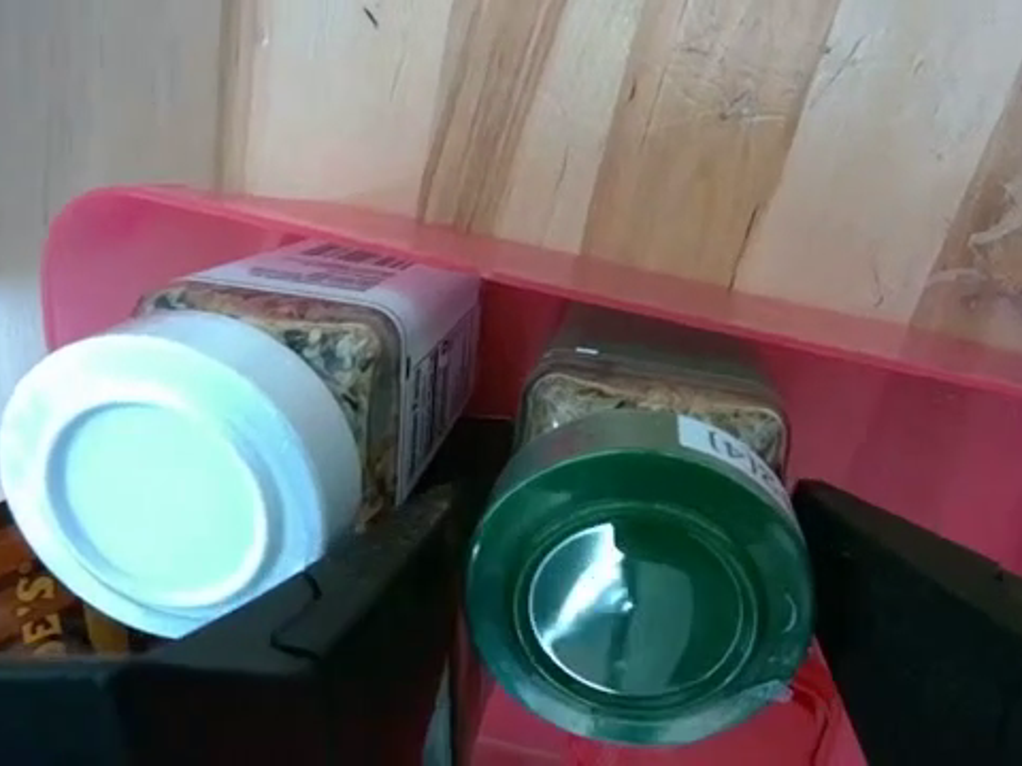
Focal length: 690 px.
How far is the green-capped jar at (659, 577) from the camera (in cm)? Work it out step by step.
Actual span ≈ 4.2 cm
Opposite edges: (469, 577), (810, 577)
Apparent span = 810 − 469 = 341 px
Distance = focal length × actual span / apparent span = 690 × 4.2 / 341 = 8.5 cm
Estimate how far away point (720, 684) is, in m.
0.085
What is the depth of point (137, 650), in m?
0.124
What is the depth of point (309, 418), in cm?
8.6
